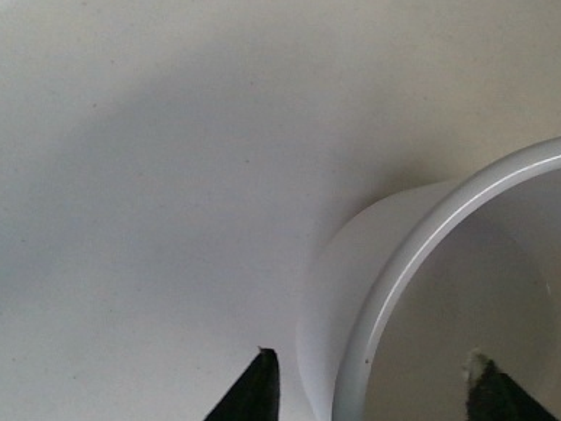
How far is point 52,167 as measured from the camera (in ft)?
0.54

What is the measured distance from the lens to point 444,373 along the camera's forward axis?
0.545 feet

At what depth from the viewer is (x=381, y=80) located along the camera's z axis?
0.17 m

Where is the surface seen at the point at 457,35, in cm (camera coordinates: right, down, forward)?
(5.4, -5.3, 17.6)

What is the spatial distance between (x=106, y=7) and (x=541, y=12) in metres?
0.13

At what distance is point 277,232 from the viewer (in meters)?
0.17

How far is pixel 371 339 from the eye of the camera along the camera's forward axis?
0.263ft

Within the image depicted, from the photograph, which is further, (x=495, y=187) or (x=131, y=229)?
(x=131, y=229)

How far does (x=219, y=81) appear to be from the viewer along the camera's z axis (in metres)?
0.17

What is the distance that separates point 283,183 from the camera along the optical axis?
16.9cm

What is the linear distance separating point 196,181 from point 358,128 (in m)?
0.05

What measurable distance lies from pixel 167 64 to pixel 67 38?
0.03 m

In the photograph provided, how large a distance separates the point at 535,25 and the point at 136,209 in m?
0.13

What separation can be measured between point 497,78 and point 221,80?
0.08 meters

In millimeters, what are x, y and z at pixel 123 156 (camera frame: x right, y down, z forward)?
(-44, -15, 166)

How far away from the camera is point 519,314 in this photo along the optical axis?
169 mm

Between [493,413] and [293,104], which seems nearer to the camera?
[493,413]

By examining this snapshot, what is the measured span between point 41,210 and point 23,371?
45mm

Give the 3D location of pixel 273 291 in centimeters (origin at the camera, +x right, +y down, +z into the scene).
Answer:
(-0.2, 2.3, 16.6)

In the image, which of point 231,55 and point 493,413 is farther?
point 231,55

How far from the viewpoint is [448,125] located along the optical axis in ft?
0.57
